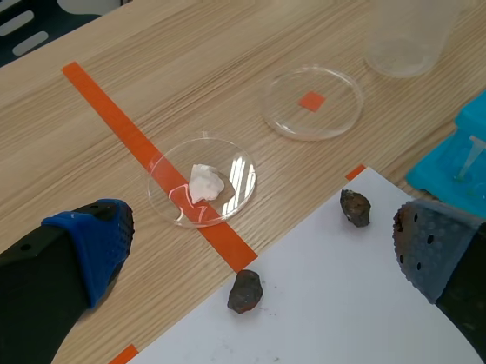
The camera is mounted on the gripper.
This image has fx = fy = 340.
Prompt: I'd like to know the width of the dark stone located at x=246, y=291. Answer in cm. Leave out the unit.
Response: 1.9

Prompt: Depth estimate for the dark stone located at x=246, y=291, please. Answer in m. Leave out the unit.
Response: 0.211

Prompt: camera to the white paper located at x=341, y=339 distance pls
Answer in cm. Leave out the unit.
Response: 21.0

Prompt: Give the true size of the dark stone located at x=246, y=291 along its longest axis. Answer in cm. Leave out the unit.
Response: 2.7

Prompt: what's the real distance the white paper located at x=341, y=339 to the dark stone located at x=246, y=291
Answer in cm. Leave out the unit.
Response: 6.5

